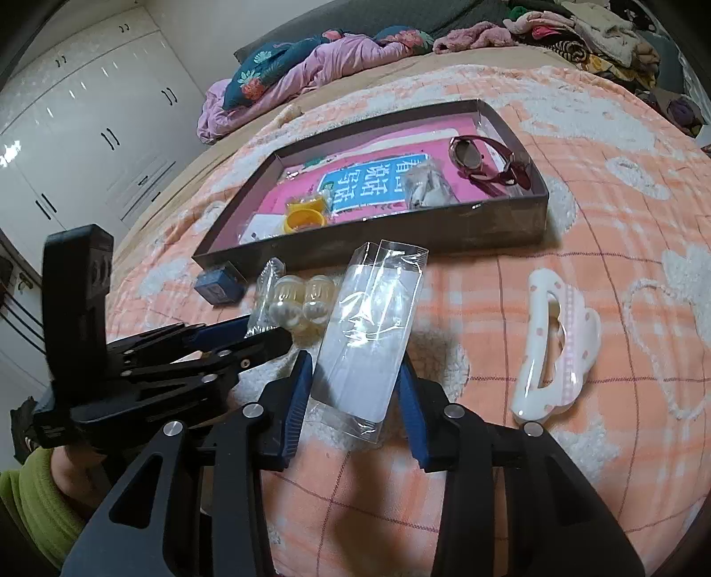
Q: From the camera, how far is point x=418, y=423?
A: 8 cm
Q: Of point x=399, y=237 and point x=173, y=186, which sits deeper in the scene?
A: Point x=173, y=186
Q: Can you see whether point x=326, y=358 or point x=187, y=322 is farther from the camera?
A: Point x=187, y=322
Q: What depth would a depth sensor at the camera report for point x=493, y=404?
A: 11 cm
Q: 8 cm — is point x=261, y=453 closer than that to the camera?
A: Yes
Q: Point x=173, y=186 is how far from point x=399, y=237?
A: 131 cm
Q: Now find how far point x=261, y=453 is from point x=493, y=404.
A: 11 cm
